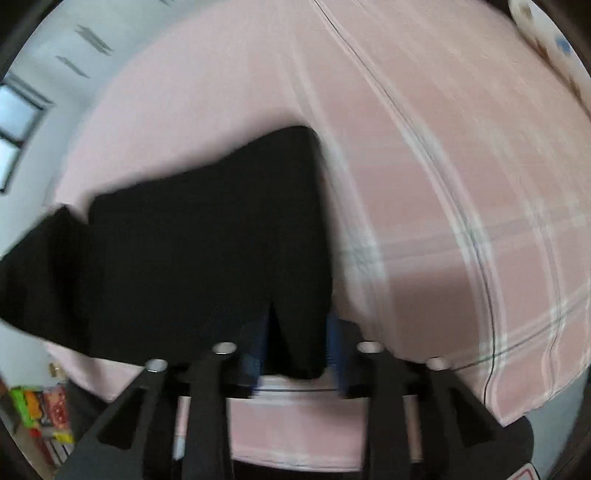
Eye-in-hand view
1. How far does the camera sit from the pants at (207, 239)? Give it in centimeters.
approximately 16.0 cm
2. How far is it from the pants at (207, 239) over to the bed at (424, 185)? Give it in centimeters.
approximately 16.3 cm
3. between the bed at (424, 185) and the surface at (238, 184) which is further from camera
the surface at (238, 184)
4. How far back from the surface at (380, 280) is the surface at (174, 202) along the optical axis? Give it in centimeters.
approximately 4.7 cm
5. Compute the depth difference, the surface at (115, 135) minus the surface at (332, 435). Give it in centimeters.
approximately 19.6 cm
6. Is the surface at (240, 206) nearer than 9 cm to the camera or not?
no
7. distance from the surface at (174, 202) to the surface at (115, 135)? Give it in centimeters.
approximately 34.5 cm
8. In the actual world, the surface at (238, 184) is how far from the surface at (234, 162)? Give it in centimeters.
approximately 2.6 cm
